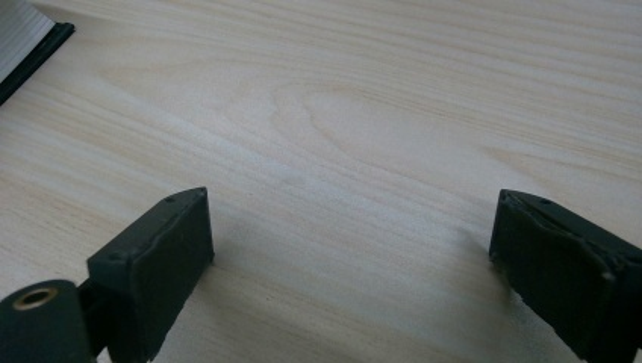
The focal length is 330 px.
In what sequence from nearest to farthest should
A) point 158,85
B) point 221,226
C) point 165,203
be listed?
point 165,203 → point 221,226 → point 158,85

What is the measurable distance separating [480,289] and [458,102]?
0.073 metres

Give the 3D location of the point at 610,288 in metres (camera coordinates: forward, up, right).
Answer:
(0.057, -0.018, 0.051)

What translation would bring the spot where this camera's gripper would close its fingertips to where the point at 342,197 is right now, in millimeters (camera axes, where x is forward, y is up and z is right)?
(-2, 3, -1)

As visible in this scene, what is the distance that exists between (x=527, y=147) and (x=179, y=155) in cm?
12.7

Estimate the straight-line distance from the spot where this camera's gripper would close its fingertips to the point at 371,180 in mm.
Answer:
13

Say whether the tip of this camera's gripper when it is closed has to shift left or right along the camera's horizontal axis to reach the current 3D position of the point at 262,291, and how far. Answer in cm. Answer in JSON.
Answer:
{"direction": "left", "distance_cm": 2.6}

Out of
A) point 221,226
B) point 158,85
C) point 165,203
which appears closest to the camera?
point 165,203

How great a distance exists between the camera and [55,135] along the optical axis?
0.123 meters

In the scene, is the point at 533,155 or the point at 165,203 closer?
the point at 165,203

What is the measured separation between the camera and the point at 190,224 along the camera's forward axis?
7.6 centimetres

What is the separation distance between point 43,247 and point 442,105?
0.147m

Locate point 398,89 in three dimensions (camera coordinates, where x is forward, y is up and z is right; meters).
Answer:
(0.134, 0.038, 0.032)

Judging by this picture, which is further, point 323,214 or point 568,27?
point 568,27

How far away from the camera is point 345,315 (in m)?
0.093

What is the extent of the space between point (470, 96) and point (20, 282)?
0.548 ft

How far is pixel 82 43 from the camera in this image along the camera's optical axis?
0.147m

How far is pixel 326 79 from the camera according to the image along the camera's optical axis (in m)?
0.136

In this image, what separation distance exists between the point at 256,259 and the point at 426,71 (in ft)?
0.337

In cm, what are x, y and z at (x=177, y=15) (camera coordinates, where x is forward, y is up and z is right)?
(15.6, 8.0, -6.8)

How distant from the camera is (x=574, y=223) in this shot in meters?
0.070

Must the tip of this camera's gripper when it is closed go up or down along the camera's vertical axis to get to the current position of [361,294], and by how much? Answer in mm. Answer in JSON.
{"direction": "down", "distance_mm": 24}

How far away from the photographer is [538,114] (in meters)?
0.128

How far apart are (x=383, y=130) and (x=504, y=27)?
8.7 cm

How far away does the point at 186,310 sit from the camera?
0.306ft

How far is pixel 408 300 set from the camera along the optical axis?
0.094 metres
